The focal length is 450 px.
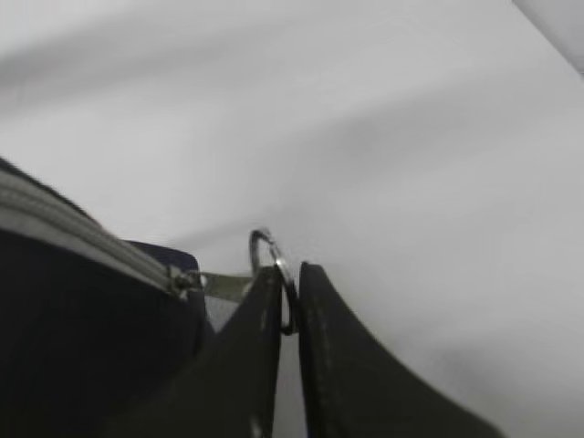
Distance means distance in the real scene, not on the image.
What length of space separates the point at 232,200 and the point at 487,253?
0.554ft

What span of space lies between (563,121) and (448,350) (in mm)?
174

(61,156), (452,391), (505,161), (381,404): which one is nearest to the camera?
(381,404)

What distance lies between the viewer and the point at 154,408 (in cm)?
6.2

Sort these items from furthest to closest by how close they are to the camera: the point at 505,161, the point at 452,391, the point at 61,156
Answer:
1. the point at 61,156
2. the point at 505,161
3. the point at 452,391

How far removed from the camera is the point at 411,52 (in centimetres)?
36.2

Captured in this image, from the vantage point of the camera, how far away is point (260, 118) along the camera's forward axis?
357mm

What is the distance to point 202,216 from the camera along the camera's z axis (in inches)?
12.42

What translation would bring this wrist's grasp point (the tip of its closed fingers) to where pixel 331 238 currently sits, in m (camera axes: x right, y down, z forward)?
(0.025, -0.002, 0.163)

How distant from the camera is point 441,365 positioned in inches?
9.05

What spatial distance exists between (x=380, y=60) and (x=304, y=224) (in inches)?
6.29

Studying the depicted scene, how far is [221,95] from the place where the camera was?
1.254 feet

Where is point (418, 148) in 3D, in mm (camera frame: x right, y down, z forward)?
(85, -37, 308)

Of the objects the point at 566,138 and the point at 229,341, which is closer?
the point at 229,341

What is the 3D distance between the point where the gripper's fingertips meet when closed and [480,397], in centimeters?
15.0

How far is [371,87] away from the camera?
1.148 feet

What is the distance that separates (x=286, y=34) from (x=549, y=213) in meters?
0.267

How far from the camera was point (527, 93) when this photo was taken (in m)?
0.315

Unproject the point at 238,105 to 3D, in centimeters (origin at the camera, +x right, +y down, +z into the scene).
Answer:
(-4.6, -8.0, 37.0)

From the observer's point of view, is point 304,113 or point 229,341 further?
point 304,113

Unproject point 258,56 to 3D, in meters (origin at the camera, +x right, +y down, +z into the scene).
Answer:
(-0.032, -0.130, 0.401)

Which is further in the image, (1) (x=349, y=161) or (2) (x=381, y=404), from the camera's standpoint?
(1) (x=349, y=161)

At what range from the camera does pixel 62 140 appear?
1.290 feet

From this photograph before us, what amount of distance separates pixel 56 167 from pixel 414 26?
0.322 metres

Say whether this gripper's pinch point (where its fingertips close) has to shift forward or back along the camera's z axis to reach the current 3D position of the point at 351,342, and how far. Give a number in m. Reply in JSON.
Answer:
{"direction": "back", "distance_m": 0.040}

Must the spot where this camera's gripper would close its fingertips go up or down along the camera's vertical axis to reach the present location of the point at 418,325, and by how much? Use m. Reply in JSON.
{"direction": "down", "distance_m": 0.041}

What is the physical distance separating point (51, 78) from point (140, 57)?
0.094 meters
